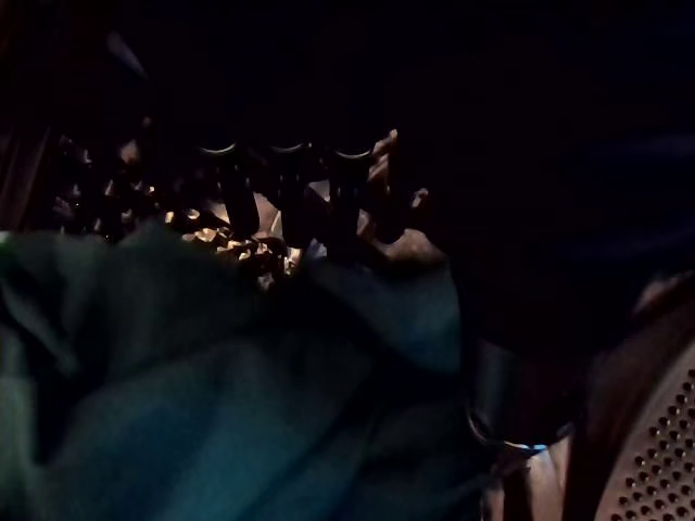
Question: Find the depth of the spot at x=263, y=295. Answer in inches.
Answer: 5.8

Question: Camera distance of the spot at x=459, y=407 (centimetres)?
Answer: 13.4

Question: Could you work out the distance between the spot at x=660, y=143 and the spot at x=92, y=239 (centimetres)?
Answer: 15.9

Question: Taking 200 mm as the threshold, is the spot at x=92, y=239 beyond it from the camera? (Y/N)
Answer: N

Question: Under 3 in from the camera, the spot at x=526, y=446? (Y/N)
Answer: N

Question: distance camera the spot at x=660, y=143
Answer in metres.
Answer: 0.054

